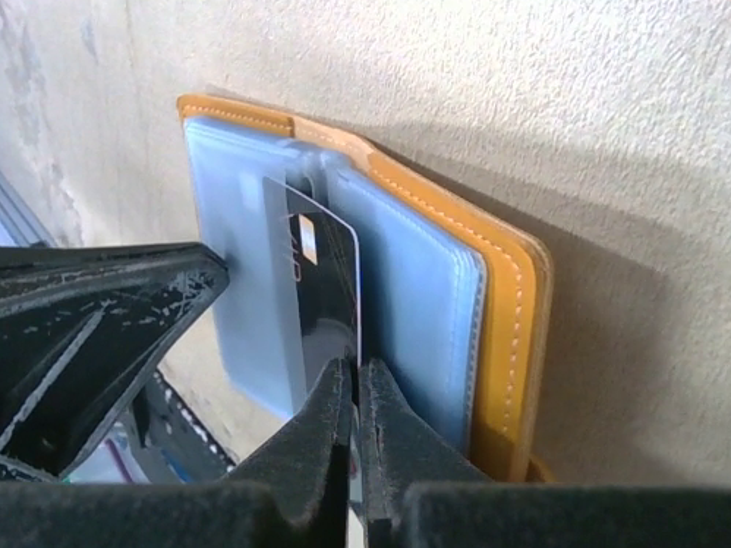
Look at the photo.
- the card holder seen at (507, 309)/the spot at pixel (305, 204) closer to camera: card holder seen at (507, 309)
- nearer item, the spot at pixel (28, 180) vs the spot at pixel (191, 364): spot at pixel (191, 364)
- Distance (the spot at pixel (410, 57), the card holder seen at (507, 309)) (m): 0.057
- measured distance the spot at pixel (28, 180) to the spot at pixel (46, 197) (m): 0.048
